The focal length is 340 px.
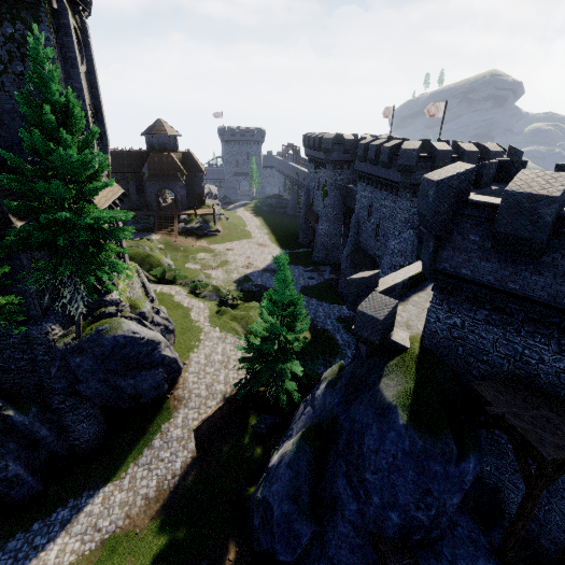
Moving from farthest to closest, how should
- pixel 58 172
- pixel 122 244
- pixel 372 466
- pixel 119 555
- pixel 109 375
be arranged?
pixel 122 244 → pixel 109 375 → pixel 119 555 → pixel 58 172 → pixel 372 466

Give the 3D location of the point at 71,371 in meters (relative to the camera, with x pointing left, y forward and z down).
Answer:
(11.49, 19.54, 4.89)

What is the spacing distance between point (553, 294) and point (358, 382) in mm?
8224

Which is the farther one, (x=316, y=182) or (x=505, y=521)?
(x=316, y=182)

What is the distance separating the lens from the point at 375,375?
565 inches

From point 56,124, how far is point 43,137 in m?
1.75

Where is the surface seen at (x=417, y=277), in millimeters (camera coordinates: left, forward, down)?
(-8271, 20641, -337)

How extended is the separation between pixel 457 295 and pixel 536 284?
270 cm

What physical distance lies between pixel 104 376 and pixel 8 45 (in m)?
17.2

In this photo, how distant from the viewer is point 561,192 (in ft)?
28.6

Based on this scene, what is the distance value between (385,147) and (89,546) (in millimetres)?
32377

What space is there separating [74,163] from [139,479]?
16.7 metres

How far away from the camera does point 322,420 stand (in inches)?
636

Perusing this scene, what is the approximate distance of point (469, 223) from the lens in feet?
35.8

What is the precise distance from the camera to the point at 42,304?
2064 cm

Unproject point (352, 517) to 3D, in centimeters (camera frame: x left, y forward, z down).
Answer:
(-268, 1294, 890)

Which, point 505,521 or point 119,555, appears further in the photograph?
point 119,555

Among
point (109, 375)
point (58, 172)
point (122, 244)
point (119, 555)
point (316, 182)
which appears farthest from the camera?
point (316, 182)

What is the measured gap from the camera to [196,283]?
36662 mm

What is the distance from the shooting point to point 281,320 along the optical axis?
21267 mm

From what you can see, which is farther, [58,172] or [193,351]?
[193,351]

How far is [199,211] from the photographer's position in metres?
60.0

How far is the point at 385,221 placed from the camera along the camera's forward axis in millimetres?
31784
